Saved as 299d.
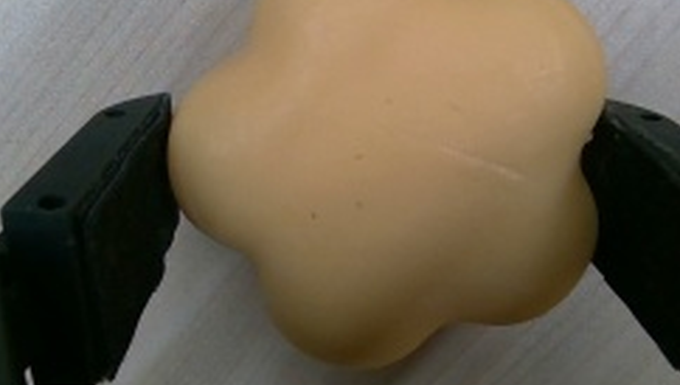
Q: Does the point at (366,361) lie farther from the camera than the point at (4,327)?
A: Yes.
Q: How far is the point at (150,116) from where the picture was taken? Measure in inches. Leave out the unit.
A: 3.5
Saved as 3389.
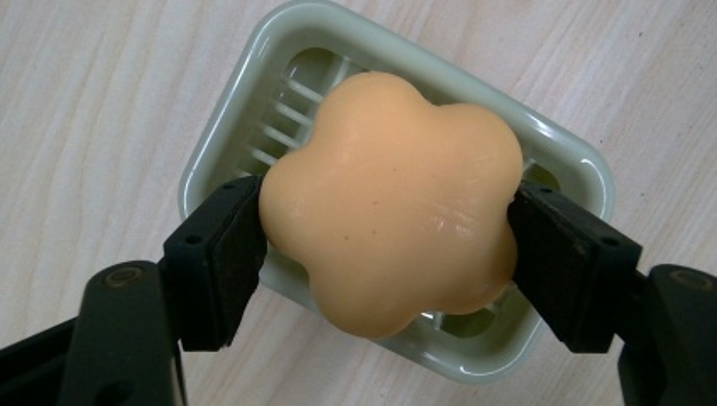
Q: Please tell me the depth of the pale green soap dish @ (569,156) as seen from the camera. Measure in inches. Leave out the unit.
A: 4.3
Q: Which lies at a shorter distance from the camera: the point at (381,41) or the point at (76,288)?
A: point at (381,41)
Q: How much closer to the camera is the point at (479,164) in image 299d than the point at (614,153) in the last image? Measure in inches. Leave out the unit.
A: 2.5
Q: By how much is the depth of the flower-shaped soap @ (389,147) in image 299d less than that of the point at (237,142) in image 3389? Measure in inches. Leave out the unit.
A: 1.7
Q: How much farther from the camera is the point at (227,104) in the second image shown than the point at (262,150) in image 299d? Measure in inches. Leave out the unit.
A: 1.4
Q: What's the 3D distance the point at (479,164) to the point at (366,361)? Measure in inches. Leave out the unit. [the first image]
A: 1.2
